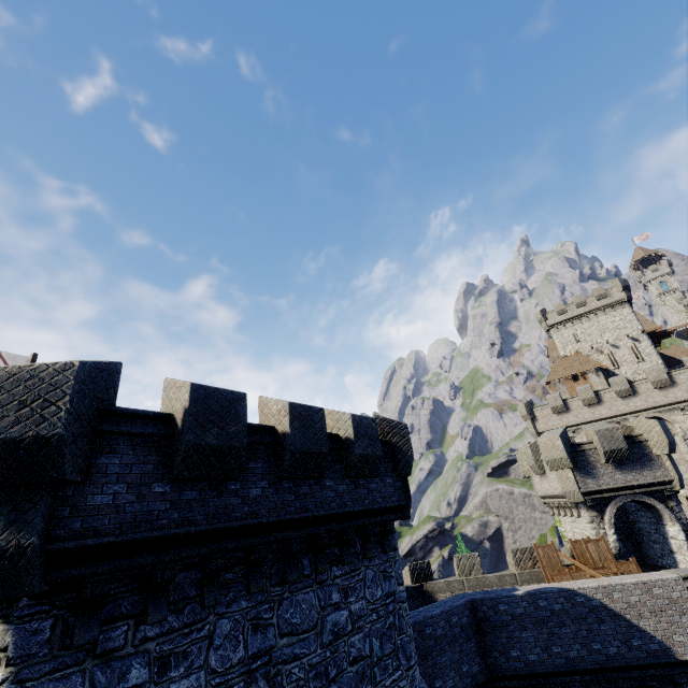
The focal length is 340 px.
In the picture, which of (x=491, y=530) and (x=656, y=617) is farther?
(x=491, y=530)

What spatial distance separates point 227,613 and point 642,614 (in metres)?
16.6

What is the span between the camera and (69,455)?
5.05 meters

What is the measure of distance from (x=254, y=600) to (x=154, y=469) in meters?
3.58

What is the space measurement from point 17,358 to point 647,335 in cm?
6043

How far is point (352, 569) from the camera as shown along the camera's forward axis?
9500 millimetres

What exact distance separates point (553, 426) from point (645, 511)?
18.5 meters

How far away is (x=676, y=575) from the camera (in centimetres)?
1390

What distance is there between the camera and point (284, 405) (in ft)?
28.6

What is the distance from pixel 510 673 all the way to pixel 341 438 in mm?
12468

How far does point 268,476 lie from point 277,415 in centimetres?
149

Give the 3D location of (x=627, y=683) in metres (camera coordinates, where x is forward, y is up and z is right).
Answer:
(13.23, -13.04, 10.89)

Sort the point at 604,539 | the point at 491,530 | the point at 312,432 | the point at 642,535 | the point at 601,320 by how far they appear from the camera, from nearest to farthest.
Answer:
the point at 312,432
the point at 604,539
the point at 642,535
the point at 601,320
the point at 491,530

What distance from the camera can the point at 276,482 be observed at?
812 centimetres

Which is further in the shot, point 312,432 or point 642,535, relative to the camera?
point 642,535

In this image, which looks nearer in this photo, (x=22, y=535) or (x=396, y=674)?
(x=22, y=535)

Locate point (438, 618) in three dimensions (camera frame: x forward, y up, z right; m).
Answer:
(13.42, -10.72, 3.67)

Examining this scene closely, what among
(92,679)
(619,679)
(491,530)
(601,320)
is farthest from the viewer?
(491,530)

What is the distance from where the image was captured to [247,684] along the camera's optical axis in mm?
6504

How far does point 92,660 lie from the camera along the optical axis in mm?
5078

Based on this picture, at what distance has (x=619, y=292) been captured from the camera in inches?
1857

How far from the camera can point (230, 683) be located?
6.30 m

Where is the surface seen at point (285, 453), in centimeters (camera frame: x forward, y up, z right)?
(822, -261, -140)
